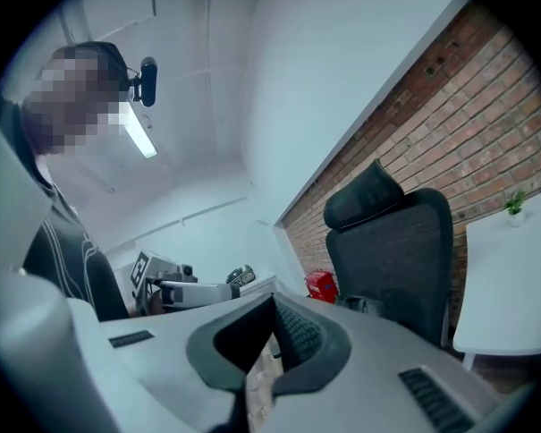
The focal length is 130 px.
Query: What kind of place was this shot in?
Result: An office-like room
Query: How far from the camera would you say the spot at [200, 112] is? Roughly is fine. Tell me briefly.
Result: It's about 1.6 m away.
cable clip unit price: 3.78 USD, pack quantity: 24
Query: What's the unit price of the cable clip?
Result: 3.78 USD
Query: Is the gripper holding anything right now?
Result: No, it looks empty
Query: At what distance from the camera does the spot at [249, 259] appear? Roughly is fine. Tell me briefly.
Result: I'd say 2.1 m.
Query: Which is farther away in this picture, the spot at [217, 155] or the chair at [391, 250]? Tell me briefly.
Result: The spot at [217, 155] lies farther out.
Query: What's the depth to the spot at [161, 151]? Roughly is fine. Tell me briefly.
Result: 1.9 m or so.
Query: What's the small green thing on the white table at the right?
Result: A small potted plant
